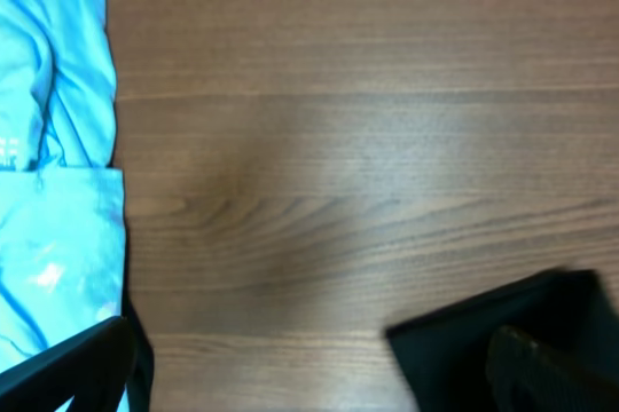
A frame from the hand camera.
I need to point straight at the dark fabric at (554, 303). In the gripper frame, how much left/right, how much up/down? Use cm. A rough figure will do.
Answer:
21cm to the right, 15cm down
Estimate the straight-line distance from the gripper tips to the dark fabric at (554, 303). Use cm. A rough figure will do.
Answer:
32cm
